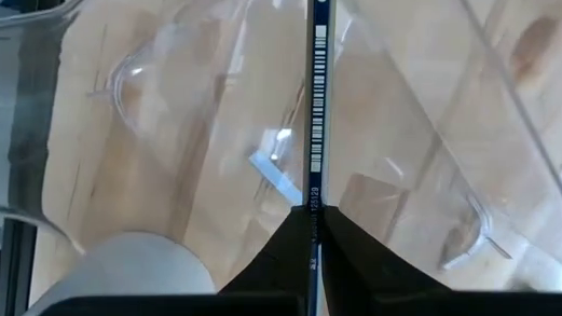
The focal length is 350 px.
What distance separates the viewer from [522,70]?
0.650 ft

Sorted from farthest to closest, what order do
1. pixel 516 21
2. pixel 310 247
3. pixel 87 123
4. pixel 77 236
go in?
pixel 77 236
pixel 87 123
pixel 516 21
pixel 310 247

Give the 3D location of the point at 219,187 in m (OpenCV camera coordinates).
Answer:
(-0.039, 0.019, 0.224)

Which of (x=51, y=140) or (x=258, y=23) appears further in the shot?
(x=51, y=140)

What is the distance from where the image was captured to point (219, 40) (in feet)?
0.644

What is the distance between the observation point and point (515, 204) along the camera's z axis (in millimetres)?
224

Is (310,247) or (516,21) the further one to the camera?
(516,21)

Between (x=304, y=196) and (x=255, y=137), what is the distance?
4.44 inches

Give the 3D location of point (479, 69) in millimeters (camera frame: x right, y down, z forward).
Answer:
(113, -50, 198)

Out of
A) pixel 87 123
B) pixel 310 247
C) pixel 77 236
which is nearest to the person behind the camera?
pixel 310 247

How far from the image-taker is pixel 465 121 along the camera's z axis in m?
0.208

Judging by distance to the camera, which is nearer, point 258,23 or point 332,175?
point 258,23

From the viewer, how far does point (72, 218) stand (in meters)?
0.233

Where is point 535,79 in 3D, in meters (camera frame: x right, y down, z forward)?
(0.147, -0.045, 0.199)

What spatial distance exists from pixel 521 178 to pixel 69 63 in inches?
11.11

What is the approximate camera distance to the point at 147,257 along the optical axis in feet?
0.702

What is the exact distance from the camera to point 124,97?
0.680 feet

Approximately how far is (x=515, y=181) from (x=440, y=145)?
5.6 cm

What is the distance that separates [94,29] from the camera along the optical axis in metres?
0.196

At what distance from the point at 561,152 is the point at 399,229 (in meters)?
0.109

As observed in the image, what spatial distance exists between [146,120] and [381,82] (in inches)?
5.54

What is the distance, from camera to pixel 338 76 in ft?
0.660

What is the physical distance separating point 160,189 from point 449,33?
0.639 ft
